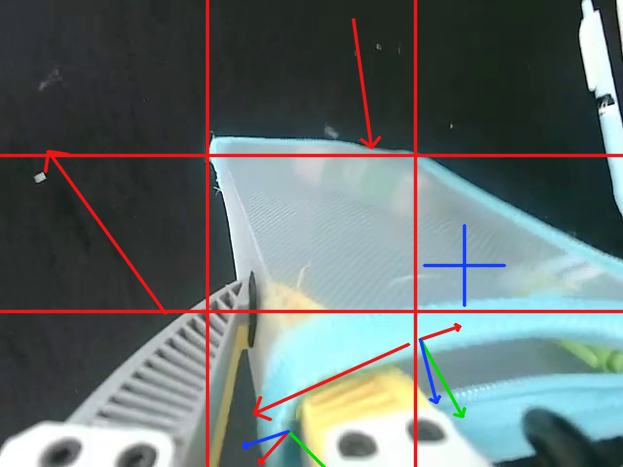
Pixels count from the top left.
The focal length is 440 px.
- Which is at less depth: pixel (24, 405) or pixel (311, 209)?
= pixel (311, 209)
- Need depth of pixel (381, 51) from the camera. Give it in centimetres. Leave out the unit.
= 25.2
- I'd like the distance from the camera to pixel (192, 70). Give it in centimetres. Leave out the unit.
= 25.5
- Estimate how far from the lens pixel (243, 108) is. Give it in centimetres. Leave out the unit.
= 25.6
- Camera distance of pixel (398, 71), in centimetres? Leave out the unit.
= 25.3
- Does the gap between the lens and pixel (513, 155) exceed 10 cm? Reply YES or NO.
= YES.
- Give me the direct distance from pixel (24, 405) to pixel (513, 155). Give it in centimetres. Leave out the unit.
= 33.4
